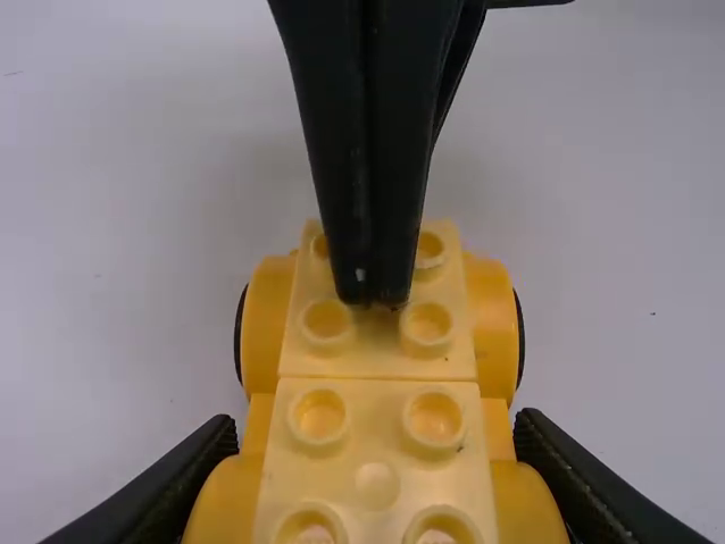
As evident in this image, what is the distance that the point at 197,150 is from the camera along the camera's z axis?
18.1 centimetres

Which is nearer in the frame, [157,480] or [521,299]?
[157,480]

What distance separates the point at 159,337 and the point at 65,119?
0.448 ft

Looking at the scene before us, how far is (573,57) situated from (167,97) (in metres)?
0.21

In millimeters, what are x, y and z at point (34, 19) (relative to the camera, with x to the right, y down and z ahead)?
(-196, -151, 271)

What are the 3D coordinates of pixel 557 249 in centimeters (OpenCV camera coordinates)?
(6.3, -0.7, 14.3)

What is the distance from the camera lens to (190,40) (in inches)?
9.85

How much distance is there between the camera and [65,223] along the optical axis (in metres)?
0.15

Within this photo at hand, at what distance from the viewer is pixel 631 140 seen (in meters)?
0.18

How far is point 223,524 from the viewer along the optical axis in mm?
63

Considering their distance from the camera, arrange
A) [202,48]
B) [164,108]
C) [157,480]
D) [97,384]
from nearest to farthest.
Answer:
[157,480] → [97,384] → [164,108] → [202,48]

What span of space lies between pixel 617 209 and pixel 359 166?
0.432ft

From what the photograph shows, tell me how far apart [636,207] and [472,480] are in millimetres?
137

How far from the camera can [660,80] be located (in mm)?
215

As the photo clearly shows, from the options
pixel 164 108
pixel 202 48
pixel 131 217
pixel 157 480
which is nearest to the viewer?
pixel 157 480

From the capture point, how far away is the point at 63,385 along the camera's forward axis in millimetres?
115

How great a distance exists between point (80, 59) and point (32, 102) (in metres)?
0.04

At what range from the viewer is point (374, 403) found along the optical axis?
0.217 ft

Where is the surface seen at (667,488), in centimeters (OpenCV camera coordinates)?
(6.8, 4.8, 9.5)

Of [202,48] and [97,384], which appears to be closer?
[97,384]

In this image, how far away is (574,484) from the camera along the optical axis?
63mm

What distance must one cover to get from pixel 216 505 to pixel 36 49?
284mm
